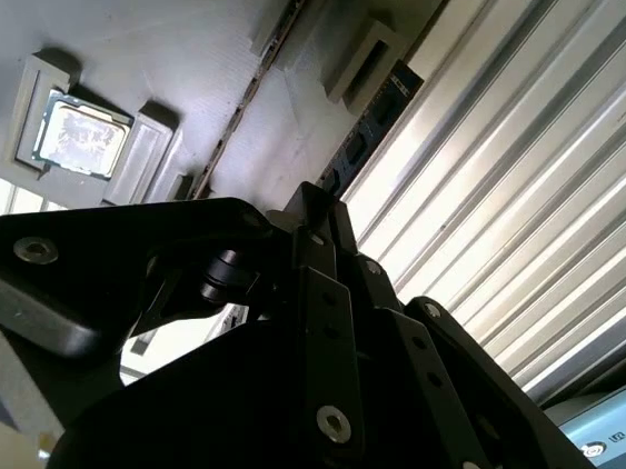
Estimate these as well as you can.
* **distance from camera to pixel <576, 166>:** 23.0 centimeters.
* **depth offset pixel <484, 226> relative to pixel <83, 61>:** 6.2 centimeters.
* **lens-to-pixel <525, 38> distance:** 19.6 centimeters.
* **pixel <430, 109> distance from viewpoint:** 21.1 centimeters.
* **depth at pixel <578, 141>:** 22.3 centimeters.
* **pixel <350, 112> distance to camera:** 20.6 centimeters.
* **Distance (pixel <350, 112>, pixel <525, 38>):** 8.3 centimeters.
